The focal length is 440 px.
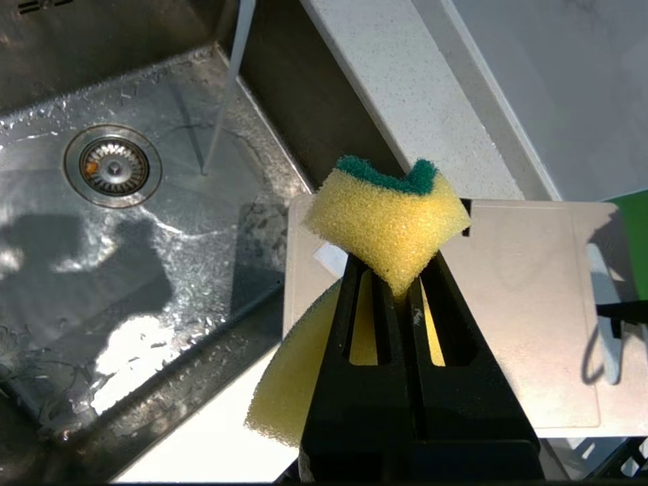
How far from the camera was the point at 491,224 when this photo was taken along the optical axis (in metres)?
0.280

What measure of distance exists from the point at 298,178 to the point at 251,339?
0.881 ft

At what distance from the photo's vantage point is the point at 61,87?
1.858 feet

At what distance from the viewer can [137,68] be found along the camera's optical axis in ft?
2.047

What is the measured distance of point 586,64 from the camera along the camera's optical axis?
0.499 m

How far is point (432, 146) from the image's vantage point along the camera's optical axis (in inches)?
22.51

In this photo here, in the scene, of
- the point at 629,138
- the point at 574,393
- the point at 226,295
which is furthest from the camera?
the point at 226,295

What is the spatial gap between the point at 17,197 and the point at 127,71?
21.7 cm

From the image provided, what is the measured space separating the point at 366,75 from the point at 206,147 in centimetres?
26.1

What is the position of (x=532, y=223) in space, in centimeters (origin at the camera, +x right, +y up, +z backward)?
(14.0, 1.3, -28.1)

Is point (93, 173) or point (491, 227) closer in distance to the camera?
point (491, 227)

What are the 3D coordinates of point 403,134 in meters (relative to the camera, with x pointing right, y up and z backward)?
(0.103, 0.138, -0.554)

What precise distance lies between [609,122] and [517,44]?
15.1 centimetres

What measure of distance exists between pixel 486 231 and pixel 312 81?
0.385 metres

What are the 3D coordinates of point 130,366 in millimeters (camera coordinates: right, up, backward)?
(-241, -155, -561)

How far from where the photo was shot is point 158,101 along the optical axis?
63.1cm

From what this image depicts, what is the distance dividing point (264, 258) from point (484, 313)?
17.53 inches

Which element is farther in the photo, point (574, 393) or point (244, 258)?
point (244, 258)

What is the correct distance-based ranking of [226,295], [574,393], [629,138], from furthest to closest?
[226,295] > [629,138] > [574,393]

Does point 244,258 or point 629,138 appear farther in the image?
point 244,258

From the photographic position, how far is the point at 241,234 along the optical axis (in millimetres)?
658

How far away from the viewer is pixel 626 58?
469 mm

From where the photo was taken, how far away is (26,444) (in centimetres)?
46.4
